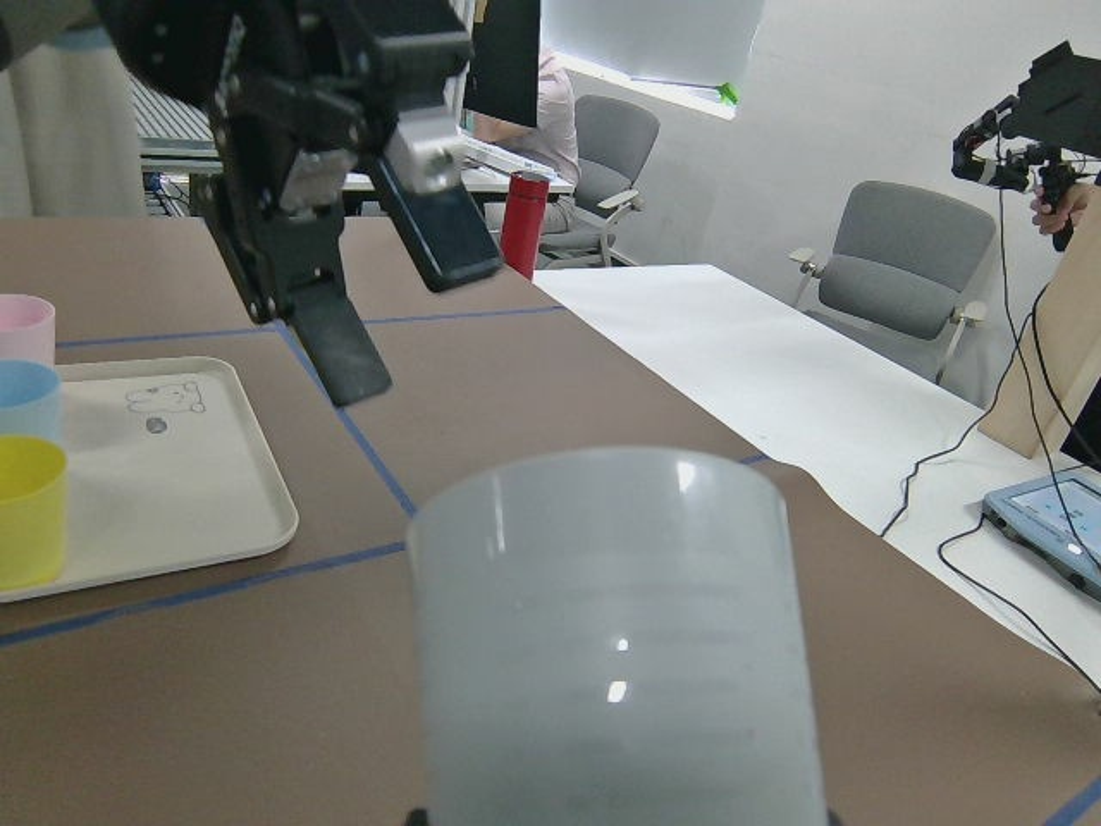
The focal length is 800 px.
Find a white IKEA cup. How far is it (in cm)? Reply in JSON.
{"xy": [613, 658], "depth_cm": 10.8}
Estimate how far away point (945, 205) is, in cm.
243.8
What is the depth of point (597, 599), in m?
0.110
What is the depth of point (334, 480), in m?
0.684
